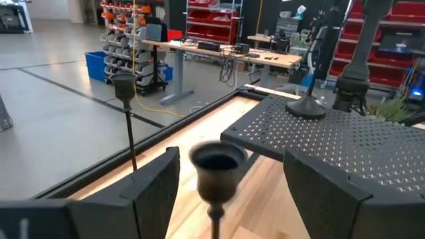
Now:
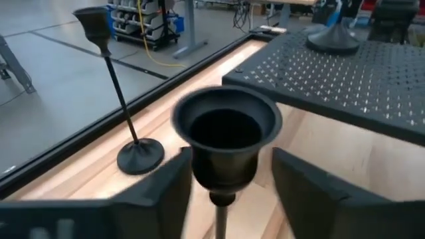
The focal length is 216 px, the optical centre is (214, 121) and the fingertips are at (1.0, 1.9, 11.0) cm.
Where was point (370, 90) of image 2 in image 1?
[335, 150]
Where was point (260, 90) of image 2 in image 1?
[252, 146]
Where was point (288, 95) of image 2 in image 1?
[275, 151]
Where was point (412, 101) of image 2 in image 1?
[368, 160]
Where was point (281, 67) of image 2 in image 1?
[266, 127]
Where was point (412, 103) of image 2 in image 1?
[370, 161]
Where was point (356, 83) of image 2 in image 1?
[325, 144]
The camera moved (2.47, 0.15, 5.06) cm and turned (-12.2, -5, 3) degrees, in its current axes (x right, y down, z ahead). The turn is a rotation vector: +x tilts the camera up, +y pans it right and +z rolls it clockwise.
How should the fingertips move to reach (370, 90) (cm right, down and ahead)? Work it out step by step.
Match in image 1: (335, 150)
Lens distortion: small
Without the rotation = (335, 150) rotated by (12.2, 5, -3) degrees = (361, 97)
Disparity in x = 361 - 370 = -9 px, too small to triangulate
Estimated depth ≈ 20.9 cm
Right of the camera ≈ 15.4 cm
Down from the camera ≈ -3.1 cm
Offset = (right, down, depth) - fingertips = (15.4, -3.1, 20.9) - (1.0, 1.9, 11.0) = (14.4, -5.0, 9.9) cm
Between the fingers? no
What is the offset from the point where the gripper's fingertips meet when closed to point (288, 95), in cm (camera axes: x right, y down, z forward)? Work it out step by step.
Match in image 1: (275, 151)
Lens distortion: small
Without the rotation = (275, 151) rotated by (12.2, 5, -3) degrees = (296, 101)
Disparity in x = 296 - 288 = 8 px, too small to triangulate
Estimated depth ≈ 20.7 cm
Right of the camera = (x - centre x) · depth / focal length = (288 - 214) · 20.7 / 216 = 7.1 cm
Down from the camera = (y - centre y) · depth / focal length = (95 - 121) · 20.7 / 216 = -2.5 cm
Offset = (right, down, depth) - fingertips = (7.1, -2.5, 20.7) - (1.0, 1.9, 11.0) = (6.1, -4.4, 9.7) cm
Between the fingers? no
